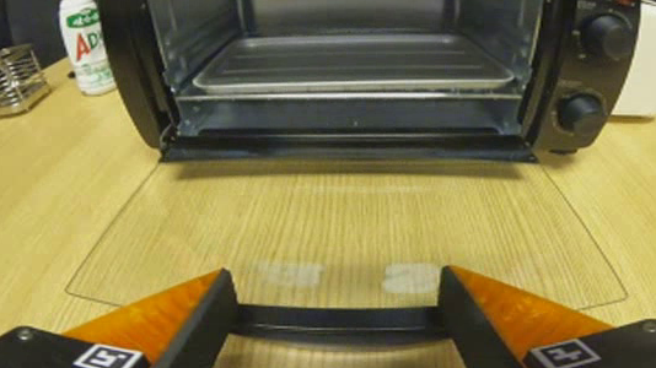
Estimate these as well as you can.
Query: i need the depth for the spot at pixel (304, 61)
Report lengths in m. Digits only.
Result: 0.31
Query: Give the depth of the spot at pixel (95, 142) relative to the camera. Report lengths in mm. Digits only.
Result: 371
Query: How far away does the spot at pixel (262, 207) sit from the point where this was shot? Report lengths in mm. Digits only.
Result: 280
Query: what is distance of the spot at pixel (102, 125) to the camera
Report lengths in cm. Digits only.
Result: 40
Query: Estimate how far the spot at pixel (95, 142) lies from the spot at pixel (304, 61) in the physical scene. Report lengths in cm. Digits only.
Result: 24
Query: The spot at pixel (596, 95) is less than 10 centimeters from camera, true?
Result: no
